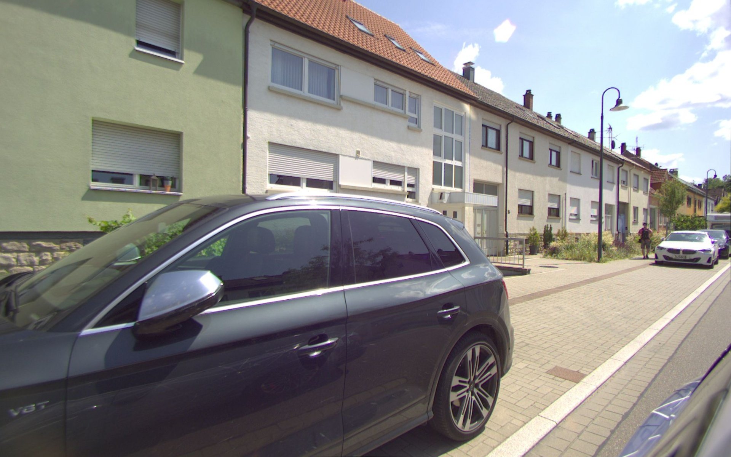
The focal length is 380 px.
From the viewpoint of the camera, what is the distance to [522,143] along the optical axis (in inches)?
801

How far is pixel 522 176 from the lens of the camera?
19.7 meters

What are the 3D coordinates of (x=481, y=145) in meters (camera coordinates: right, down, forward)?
(5.52, -3.44, 17.20)

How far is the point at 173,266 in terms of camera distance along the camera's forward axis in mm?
2941

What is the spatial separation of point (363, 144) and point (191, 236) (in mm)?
11209

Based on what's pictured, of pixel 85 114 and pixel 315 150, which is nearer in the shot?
pixel 85 114

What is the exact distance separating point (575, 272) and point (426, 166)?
244 inches

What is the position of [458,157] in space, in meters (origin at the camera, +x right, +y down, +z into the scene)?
(4.32, -2.85, 16.66)

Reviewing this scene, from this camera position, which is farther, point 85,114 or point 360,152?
point 360,152

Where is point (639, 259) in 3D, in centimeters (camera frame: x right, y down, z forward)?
(1265, 153, 1713)

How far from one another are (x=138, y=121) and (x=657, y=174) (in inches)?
1958

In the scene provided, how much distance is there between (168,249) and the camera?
1.60 metres

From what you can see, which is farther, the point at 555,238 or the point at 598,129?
the point at 598,129

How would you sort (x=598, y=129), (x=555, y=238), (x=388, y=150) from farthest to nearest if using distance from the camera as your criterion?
(x=598, y=129)
(x=555, y=238)
(x=388, y=150)

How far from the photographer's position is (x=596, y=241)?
17993 millimetres

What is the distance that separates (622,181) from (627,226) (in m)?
4.52

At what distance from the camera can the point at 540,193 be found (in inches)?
831

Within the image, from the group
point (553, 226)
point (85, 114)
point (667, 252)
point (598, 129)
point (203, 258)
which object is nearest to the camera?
point (203, 258)

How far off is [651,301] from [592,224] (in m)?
21.6

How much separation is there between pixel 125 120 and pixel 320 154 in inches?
202

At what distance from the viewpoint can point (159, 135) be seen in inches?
341

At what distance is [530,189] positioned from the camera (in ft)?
67.3

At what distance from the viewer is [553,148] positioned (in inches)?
885
